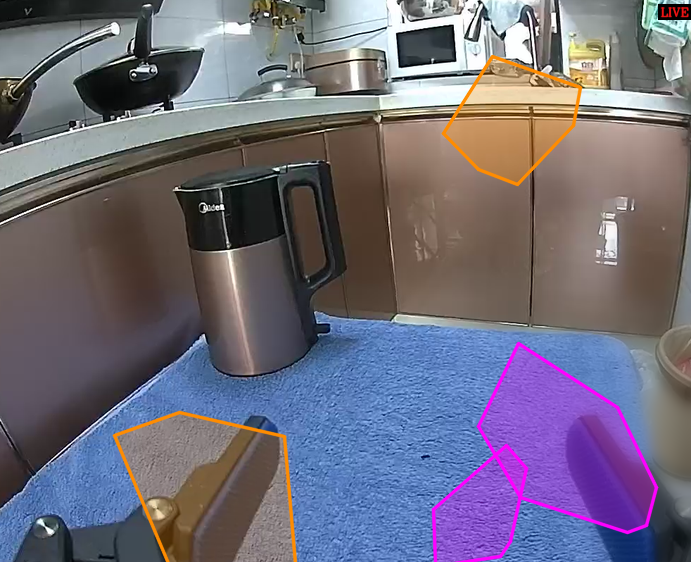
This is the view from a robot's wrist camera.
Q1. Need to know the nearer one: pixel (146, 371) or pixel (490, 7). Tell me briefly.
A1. The closer one is pixel (146, 371).

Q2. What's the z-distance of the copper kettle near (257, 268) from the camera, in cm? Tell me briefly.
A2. 50.5cm or so.

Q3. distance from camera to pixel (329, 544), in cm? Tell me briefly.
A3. Close to 28.4cm.

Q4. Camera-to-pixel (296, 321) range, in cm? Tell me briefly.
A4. Its depth is about 55.0cm.

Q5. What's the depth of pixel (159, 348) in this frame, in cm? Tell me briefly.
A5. 63.8cm, roughly.

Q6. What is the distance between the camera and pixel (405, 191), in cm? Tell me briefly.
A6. Roughly 128.5cm from the viewpoint.

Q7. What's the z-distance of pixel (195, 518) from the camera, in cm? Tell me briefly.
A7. It's about 7.1cm away.

